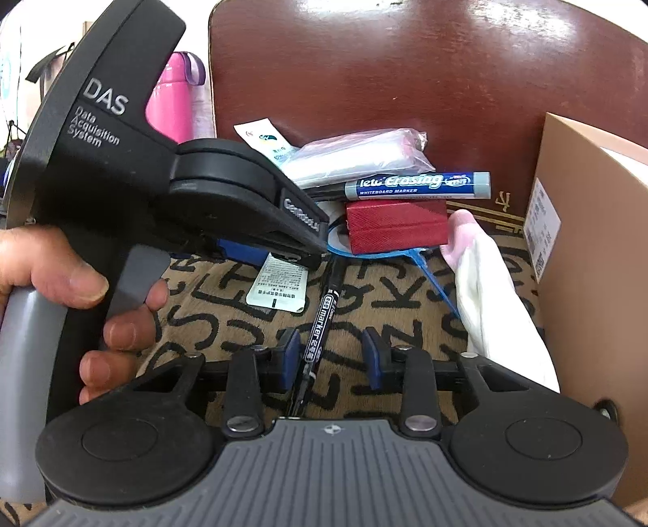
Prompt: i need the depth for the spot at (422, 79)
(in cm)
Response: Roughly 22 centimeters from the viewpoint.

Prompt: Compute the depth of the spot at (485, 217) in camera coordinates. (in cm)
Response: About 27 centimeters from the camera.

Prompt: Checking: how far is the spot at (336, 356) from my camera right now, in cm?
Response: Looks like 16 centimeters.

